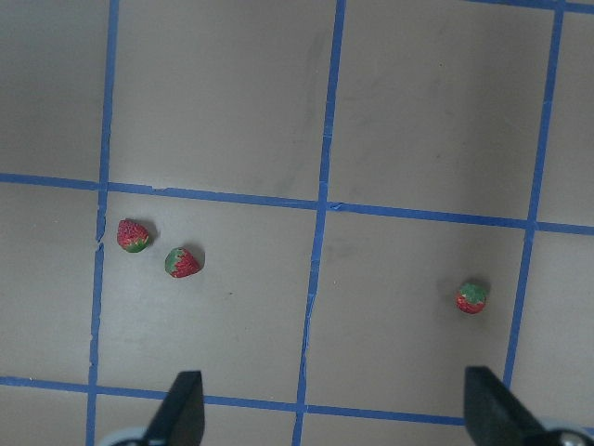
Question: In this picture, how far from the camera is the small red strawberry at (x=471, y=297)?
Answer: Approximately 47.4 cm.

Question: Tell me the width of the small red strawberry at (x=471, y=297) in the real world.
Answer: The small red strawberry at (x=471, y=297): about 3.0 cm.

